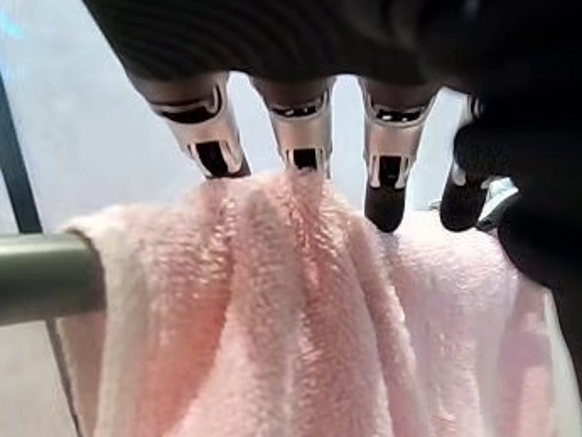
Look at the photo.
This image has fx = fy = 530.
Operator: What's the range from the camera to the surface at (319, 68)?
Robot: 97 millimeters
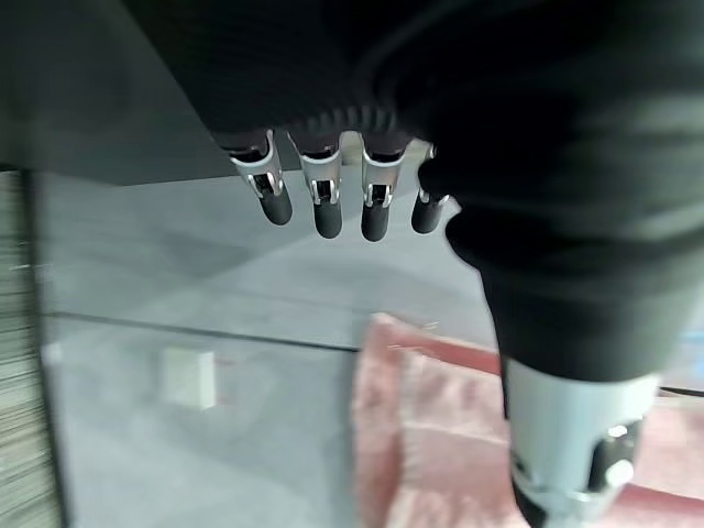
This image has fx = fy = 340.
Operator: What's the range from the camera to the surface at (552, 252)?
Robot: 60 millimeters
